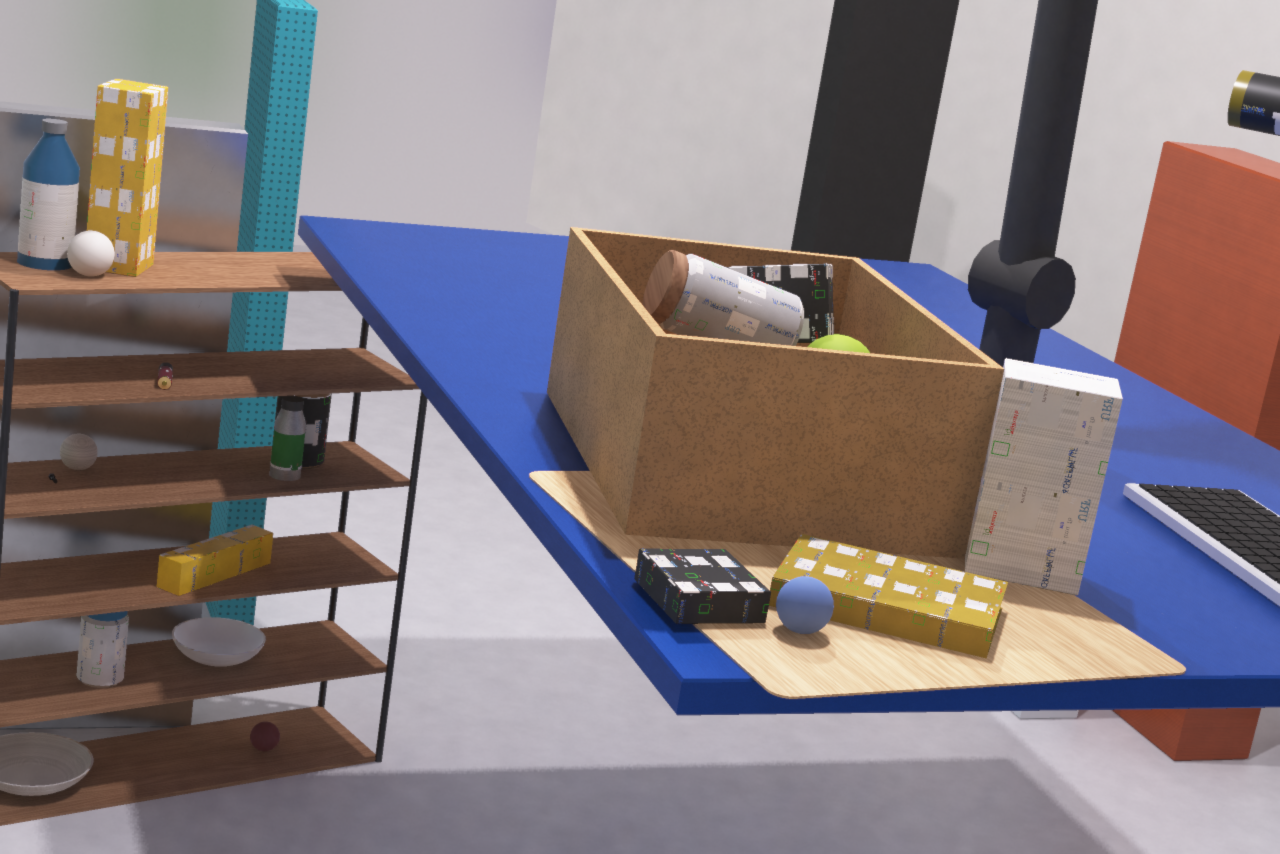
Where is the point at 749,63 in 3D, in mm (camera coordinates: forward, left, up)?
(5999, -323, 1073)

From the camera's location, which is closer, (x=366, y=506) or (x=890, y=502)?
(x=890, y=502)

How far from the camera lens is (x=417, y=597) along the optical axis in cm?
360.2

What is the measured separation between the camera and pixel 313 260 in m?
2.80

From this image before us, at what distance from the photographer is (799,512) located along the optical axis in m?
1.70

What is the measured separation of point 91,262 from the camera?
2.51 m

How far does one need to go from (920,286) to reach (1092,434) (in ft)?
3.98

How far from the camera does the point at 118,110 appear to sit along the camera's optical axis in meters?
2.51

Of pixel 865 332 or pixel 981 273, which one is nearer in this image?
pixel 865 332

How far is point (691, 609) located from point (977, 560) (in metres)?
0.32

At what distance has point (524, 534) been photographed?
13.110ft

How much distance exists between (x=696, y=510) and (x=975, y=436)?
0.803 feet

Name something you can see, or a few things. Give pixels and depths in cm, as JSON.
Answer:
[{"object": "ball", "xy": [804, 605], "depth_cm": 149.3}, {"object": "jar", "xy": [720, 302], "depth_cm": 179.0}]

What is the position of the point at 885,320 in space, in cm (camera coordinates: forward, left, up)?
(194.7, -23.5, 10.2)

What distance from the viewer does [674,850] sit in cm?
285.3

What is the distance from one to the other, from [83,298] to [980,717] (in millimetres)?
1659

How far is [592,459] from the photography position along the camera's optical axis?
1.81 m

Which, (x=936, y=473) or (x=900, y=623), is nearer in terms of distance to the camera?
(x=900, y=623)
